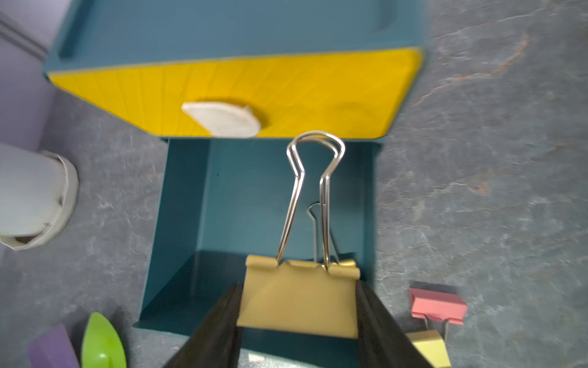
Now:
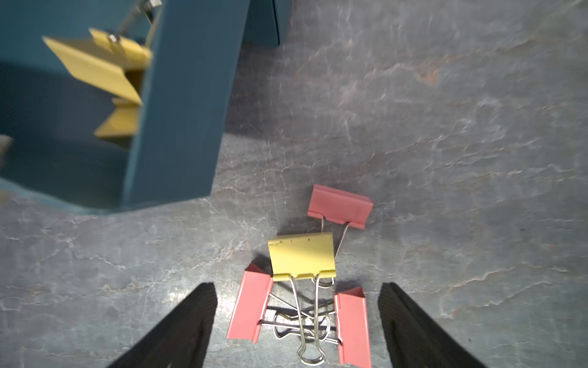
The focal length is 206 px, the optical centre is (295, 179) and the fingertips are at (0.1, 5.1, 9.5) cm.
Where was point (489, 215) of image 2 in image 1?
[573, 300]
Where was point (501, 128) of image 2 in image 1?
[557, 221]
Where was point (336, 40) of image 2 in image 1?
[399, 173]
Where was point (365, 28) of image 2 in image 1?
[419, 160]
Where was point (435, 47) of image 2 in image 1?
[479, 165]
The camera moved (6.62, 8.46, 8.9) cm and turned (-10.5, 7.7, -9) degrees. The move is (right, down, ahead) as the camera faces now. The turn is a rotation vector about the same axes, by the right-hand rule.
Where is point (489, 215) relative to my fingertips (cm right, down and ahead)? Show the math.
Same point in image 1: (573, 300)
Lens distortion: small, but non-square pixels can throw off triangulation
Depth by eye ≈ 18.3 cm
Right of the camera ≈ 17.3 cm
Down from the camera ≈ 3.0 cm
Offset = (right, down, depth) - fingertips = (17.3, 3.0, 18.3) - (0.1, 5.1, 9.5) = (17.2, -2.1, 8.8) cm
Would closing now pinch that exact spot? no
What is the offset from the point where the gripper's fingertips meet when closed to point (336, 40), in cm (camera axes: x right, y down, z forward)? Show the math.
Same point in image 1: (399, 173)
Lens distortion: small, but non-square pixels can throw off triangulation
Depth by eye ≈ 19.9 cm
Right of the camera ≈ 3.9 cm
Down from the camera ≈ -12.4 cm
Offset = (right, down, depth) - fingertips = (3.9, -12.4, 19.9) - (0.1, 5.1, 9.5) = (3.8, -17.5, 10.4) cm
Would closing now pinch that exact spot? no
